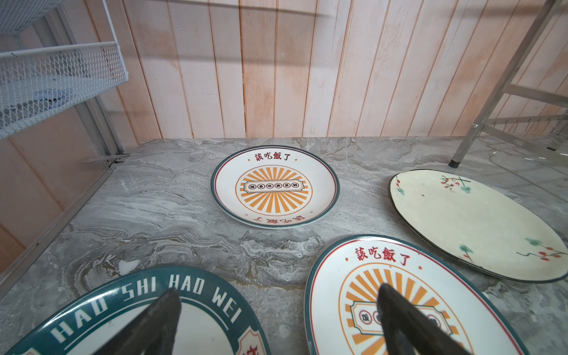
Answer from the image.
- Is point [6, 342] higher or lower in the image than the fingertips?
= lower
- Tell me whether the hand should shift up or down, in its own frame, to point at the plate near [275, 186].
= down
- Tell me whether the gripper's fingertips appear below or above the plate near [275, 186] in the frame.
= below
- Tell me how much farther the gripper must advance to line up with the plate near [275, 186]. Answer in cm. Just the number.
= 22.7
